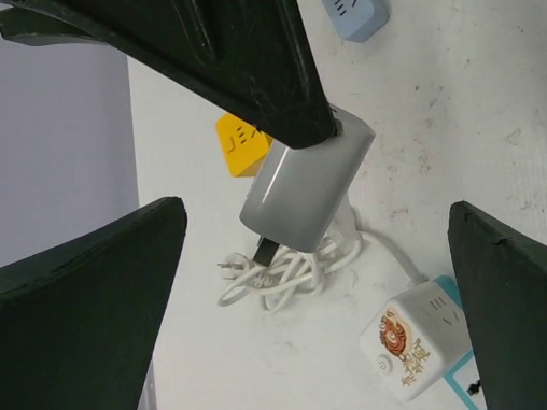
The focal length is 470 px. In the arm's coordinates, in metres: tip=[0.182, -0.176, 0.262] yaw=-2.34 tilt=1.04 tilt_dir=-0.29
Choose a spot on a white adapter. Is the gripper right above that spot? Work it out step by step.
White adapter: at (415, 339)
Where the gripper would land: (315, 210)
Gap right in the picture ≈ -0.050 m, ignoring height (the point only appears right of the landing spot because of the viewpoint)
Gap up in the picture ≈ -0.107 m
Picture right, in the arm's axes = (cos(yaw), sin(yaw)) = (cos(-2.34), sin(-2.34)) = (-0.696, -0.718)
Picture up, in the arm's axes = (-sin(yaw), cos(yaw)) = (0.718, -0.696)
Move = gap right × picture right + gap up × picture up = -0.050 × (-0.696, -0.718) + (-0.107) × (0.718, -0.696) = (-0.042, 0.110) m
Target = tip + move = (0.182, -0.176) + (-0.042, 0.110) = (0.140, -0.066) m
Distance to move = √((-0.042)² + 0.110²) = 0.118 m
Lined up (within 0.02 m)? 0.118 ≥ 0.02, so no
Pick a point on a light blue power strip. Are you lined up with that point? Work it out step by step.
Light blue power strip: at (354, 1)
Where the gripper would land: (315, 210)
Gap right in the picture ≈ -0.147 m, ignoring height (the point only appears right of the landing spot because of the viewpoint)
Gap up in the picture ≈ 0.154 m
Picture right, in the arm's axes = (cos(yaw), sin(yaw)) = (cos(-2.34), sin(-2.34)) = (-0.696, -0.718)
Picture up, in the arm's axes = (-sin(yaw), cos(yaw)) = (0.718, -0.696)
Move = gap right × picture right + gap up × picture up = -0.147 × (-0.696, -0.718) + 0.154 × (0.718, -0.696) = (0.213, -0.002) m
Target = tip + move = (0.182, -0.176) + (0.213, -0.002) = (0.395, -0.178) m
Distance to move = √(0.213² + (-0.002)²) = 0.213 m
Lined up (within 0.02 m)? 0.213 ≥ 0.02, so no
